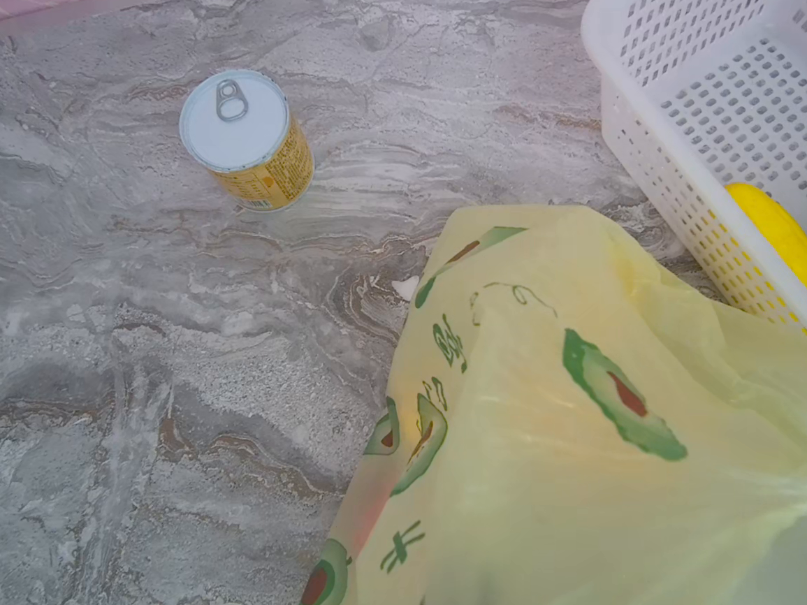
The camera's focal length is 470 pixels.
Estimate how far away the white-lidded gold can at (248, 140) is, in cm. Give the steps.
Physical size ≈ 6.9 cm
Opposite edges: (213, 175), (287, 102)
Apparent size = sqrt((287 - 213)^2 + (175 - 102)^2) = 104 px
Distance = focal length * physical size / apparent size = 470 * 6.9 / 104 = 31.2 cm
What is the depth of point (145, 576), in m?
0.313
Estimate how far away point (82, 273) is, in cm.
36.3
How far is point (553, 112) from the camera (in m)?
0.399
